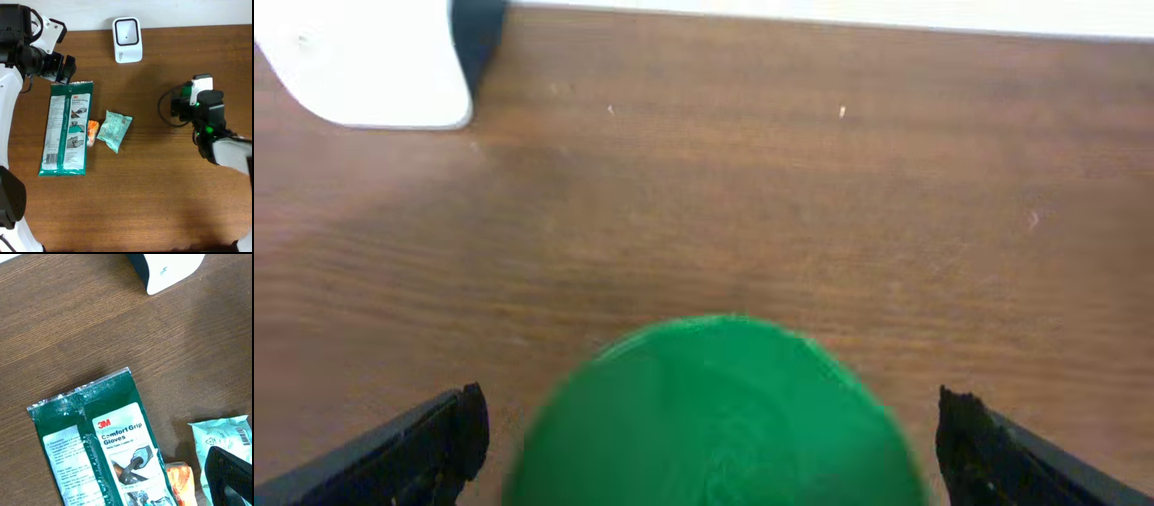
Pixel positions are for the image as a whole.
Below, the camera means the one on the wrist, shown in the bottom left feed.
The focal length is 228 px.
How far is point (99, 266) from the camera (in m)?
0.335
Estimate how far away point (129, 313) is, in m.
0.325
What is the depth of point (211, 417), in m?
0.305
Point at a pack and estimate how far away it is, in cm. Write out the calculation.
Pixel: (101, 443)
Edges: (52, 473), (153, 435)
Size in the image = sqrt((153 - 52)^2 + (473 - 435)^2) = 108 px
Physical size: about 13.3 cm
Distance = focal length * physical size / size in the image = 228 * 13.3 / 108 = 28.1 cm
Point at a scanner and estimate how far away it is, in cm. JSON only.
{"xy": [164, 268], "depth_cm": 28.1}
